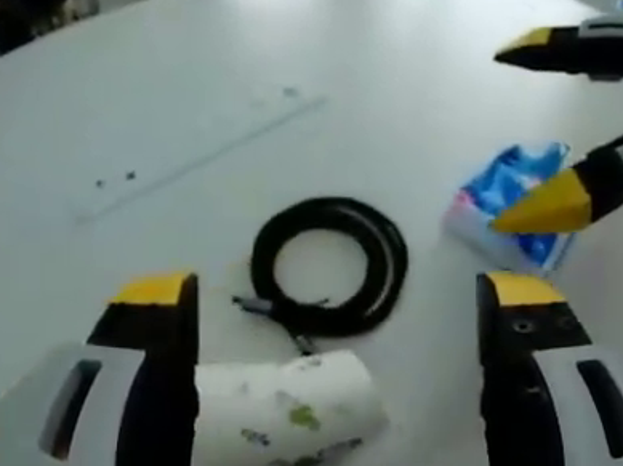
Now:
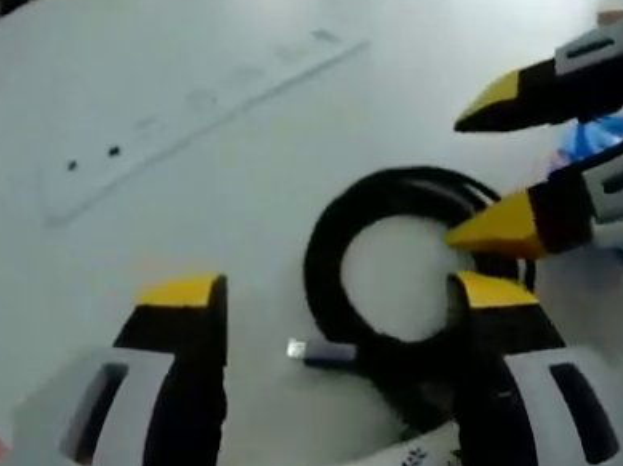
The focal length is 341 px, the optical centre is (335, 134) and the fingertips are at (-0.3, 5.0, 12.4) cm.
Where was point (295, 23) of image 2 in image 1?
[295, 65]
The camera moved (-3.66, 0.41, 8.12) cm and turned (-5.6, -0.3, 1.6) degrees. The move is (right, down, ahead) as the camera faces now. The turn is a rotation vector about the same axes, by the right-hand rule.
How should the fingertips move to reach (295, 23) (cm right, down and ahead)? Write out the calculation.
Match in image 1: (295, 65)
Lens distortion: too large to triangulate
Estimated depth: about 32.0 cm
Right of the camera: about -3.9 cm
Down from the camera: about -10.9 cm
From the fingertips = (right, down, depth) - fingertips = (-3.9, -10.9, 32.0) - (-0.3, 5.0, 12.4) = (-3.6, -15.9, 19.6) cm
Between the fingers? no
